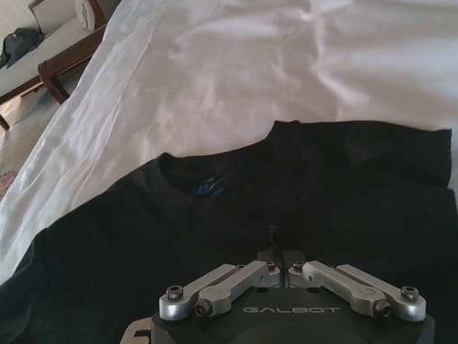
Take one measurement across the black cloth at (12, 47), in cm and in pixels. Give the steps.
Physical size ≈ 40.9 cm
Edge pixels: (0, 57), (36, 30)
Size in pixels = √((36 − 0)² + (57 − 30)²) = 45 px
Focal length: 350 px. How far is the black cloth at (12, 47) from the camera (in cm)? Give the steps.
Distance from the camera = focal length × physical size ÷ size in pixels = 350 × 40.9 ÷ 45 = 318.1 cm
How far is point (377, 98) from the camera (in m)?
0.37
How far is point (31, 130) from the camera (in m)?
2.98
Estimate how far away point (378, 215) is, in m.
0.28
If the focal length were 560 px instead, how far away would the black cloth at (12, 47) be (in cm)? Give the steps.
Distance from the camera = focal length × physical size ÷ size in pixels = 560 × 40.9 ÷ 45 = 509.0 cm
